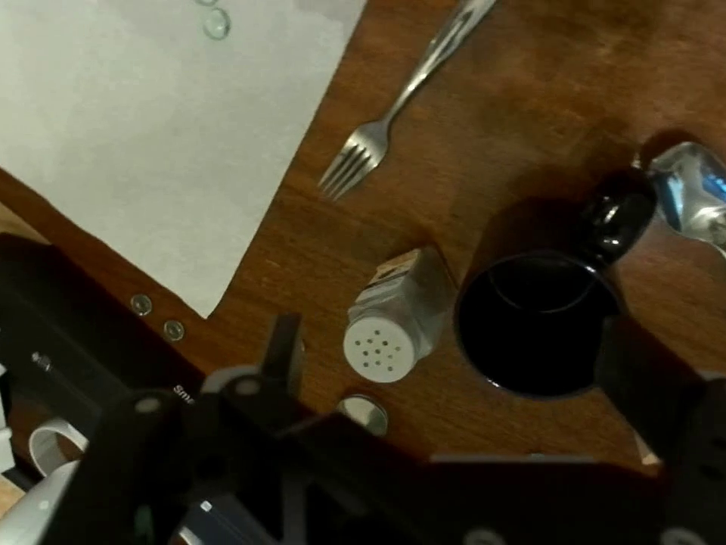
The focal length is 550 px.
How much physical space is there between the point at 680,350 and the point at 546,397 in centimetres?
12.6

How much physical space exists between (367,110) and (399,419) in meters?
0.235

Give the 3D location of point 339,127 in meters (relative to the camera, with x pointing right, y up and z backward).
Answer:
(-0.015, 0.095, -0.364)

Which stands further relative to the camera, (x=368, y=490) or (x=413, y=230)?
(x=413, y=230)

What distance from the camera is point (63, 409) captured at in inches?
18.02

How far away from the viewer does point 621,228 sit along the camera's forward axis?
0.881 feet

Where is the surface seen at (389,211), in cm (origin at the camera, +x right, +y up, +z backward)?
(1.8, 4.1, -37.6)

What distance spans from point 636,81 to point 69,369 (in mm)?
445

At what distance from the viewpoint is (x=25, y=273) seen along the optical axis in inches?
17.45

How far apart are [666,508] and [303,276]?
1.152 feet

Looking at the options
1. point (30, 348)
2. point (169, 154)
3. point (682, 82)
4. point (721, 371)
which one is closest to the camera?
point (682, 82)

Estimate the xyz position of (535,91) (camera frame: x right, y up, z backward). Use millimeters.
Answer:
(99, 103, -322)

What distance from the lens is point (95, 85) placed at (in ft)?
1.332

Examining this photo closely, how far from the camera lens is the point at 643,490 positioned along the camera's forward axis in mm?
91

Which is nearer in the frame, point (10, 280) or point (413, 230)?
point (413, 230)

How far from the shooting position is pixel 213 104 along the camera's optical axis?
1.257 ft

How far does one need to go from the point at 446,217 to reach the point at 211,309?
0.209m

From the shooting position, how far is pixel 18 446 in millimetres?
610

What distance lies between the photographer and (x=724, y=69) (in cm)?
29.3

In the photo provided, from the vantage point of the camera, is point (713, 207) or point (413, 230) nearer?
point (713, 207)

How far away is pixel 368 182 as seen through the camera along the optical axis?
373 mm

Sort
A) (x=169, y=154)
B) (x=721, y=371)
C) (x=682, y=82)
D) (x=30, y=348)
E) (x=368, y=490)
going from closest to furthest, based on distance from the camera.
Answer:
(x=368, y=490)
(x=682, y=82)
(x=721, y=371)
(x=169, y=154)
(x=30, y=348)
